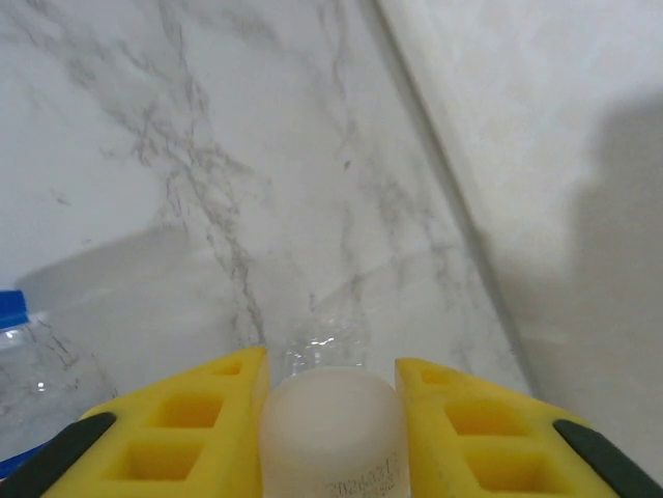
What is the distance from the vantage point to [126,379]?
9.73 inches

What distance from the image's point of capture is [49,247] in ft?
0.73

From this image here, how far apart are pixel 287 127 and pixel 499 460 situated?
0.938 feet

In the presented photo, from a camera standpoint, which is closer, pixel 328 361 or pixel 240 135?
pixel 240 135

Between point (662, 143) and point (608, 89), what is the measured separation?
0.180 feet

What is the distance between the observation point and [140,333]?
0.25m

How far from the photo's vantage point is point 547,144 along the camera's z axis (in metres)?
0.35

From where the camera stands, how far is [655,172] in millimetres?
306

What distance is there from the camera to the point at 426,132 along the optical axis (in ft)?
1.31

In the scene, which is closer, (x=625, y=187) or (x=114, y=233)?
(x=114, y=233)

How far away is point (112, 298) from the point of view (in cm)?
24.1

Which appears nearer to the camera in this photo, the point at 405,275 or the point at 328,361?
the point at 328,361

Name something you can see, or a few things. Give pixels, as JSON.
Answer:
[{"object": "white-capped clear bottle", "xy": [329, 431]}]

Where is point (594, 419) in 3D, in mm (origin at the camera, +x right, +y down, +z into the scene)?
(362, 236, 550)

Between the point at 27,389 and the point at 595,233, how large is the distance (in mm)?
448

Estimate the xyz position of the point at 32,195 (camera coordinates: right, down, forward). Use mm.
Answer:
(-161, -28, 217)

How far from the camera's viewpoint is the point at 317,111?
32.4 cm

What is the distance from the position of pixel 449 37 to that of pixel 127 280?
321 millimetres
